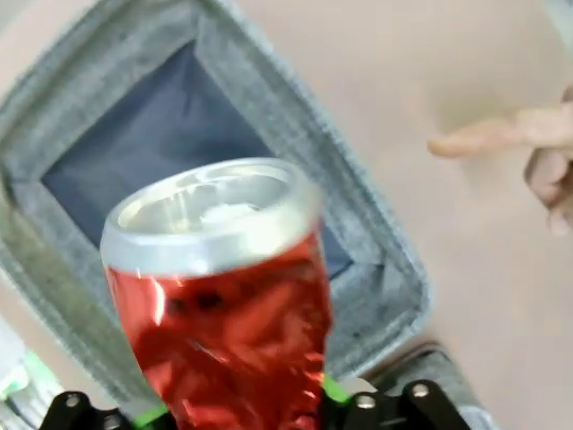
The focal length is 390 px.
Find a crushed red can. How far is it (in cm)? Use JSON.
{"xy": [216, 272], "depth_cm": 7.4}
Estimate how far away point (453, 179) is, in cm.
27.8
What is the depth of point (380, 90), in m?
0.26
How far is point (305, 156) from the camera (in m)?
0.26
